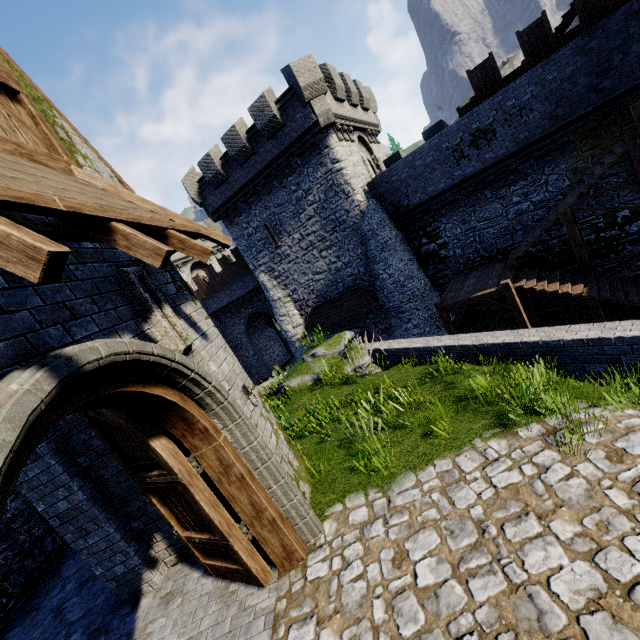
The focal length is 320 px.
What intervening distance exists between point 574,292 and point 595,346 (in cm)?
820

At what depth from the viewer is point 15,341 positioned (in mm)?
2311

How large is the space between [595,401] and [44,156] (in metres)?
7.88

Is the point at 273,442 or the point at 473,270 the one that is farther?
the point at 473,270

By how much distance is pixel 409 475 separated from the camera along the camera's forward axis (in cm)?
497

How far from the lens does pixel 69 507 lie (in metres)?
5.23

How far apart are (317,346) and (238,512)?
6681 mm

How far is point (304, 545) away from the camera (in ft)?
15.5

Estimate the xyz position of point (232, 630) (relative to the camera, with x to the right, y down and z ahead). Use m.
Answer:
(-1.14, 4.03, 4.16)

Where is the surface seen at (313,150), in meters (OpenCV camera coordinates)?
(-0.37, -9.54, 18.02)

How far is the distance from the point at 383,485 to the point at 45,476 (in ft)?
17.6

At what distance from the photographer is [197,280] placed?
29906 millimetres

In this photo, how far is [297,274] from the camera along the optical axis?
72.2 ft

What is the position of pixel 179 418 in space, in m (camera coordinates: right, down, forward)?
(-1.72, 1.21, 3.92)

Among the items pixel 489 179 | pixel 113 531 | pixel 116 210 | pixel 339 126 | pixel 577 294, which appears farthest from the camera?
pixel 339 126

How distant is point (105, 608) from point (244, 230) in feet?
65.8

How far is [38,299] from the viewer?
2670 millimetres

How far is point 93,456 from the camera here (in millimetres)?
5387

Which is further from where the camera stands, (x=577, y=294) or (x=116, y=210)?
(x=577, y=294)

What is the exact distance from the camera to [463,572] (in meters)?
3.40

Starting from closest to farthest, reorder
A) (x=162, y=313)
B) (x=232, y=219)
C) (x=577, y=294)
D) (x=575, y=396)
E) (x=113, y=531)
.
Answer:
1. (x=162, y=313)
2. (x=575, y=396)
3. (x=113, y=531)
4. (x=577, y=294)
5. (x=232, y=219)

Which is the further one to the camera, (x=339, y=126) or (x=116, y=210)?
(x=339, y=126)

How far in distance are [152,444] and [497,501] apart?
14.0 ft
